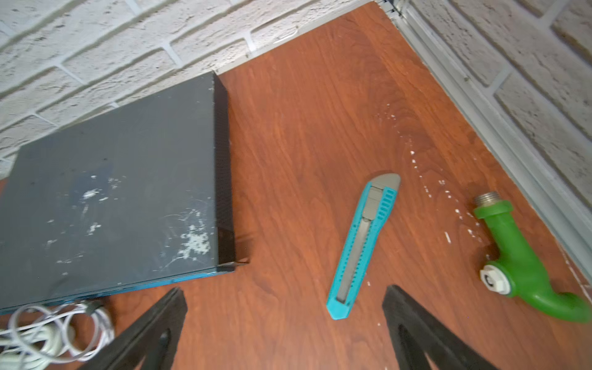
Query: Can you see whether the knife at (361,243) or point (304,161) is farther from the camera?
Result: Point (304,161).
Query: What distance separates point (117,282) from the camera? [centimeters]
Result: 25.4 centimeters.
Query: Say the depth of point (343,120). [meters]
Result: 0.300 meters.
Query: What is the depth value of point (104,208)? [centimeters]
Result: 30.4 centimeters.
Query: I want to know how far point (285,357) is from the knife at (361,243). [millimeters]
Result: 139 millimeters.
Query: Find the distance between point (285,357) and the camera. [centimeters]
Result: 22.0 centimeters.
